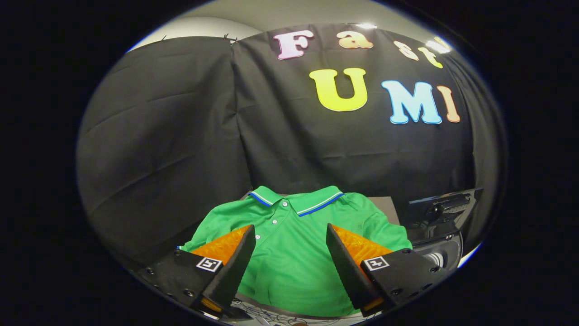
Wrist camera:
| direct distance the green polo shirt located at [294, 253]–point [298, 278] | 5 cm |
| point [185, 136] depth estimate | 55 cm |
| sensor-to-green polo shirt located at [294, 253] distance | 18 cm |
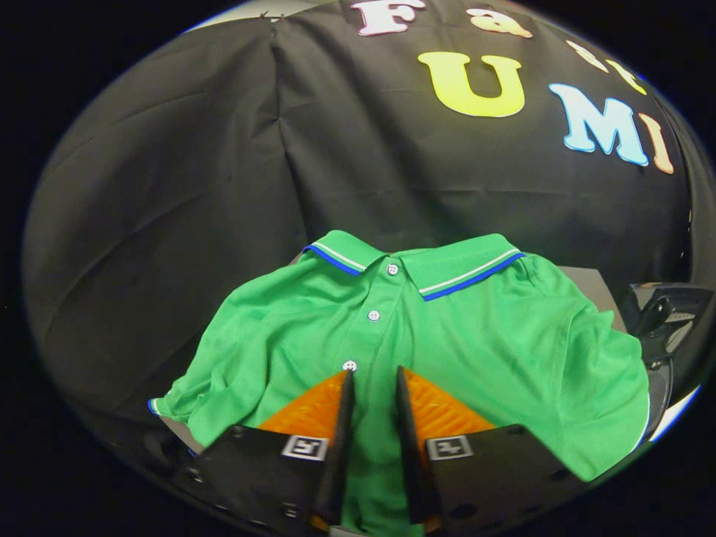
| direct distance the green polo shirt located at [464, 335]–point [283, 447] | 13 cm |
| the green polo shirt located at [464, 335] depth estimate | 15 cm |
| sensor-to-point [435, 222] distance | 77 cm |
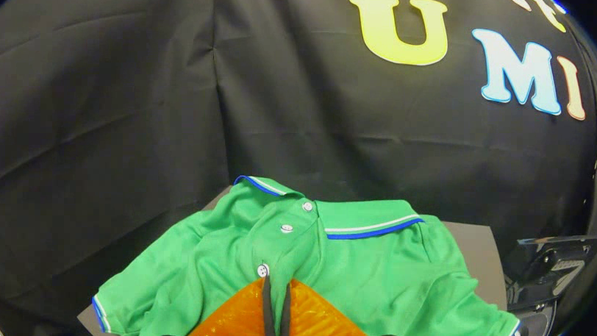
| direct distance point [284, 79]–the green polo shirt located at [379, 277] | 72 cm |
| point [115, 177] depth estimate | 52 cm |
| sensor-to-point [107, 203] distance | 51 cm |
